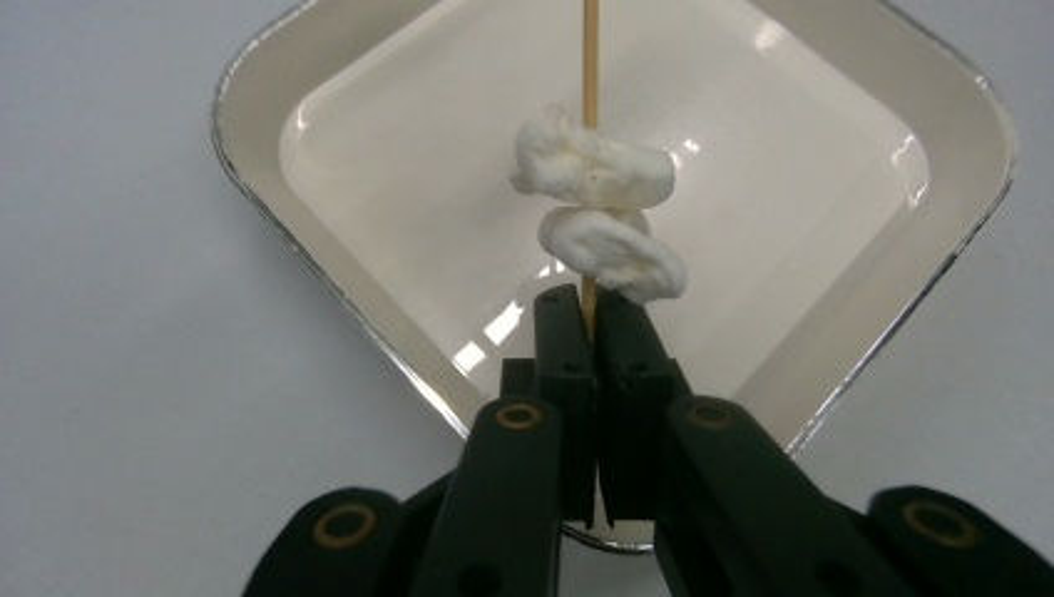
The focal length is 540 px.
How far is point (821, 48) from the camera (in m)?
0.151
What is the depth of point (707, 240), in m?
0.135
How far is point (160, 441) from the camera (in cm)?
11.8
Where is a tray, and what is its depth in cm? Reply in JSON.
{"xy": [829, 123], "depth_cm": 14.6}
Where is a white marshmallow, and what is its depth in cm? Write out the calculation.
Position in the image: (602, 242)
Opposite edges: (552, 212), (684, 283)
Span in the image = √((684 - 552)² + (283 - 212)²) = 150 px
Actual span ≈ 2.6 cm
Distance from the camera = focal length · actual span / span in the image = 540 · 2.6 / 150 = 9.4 cm
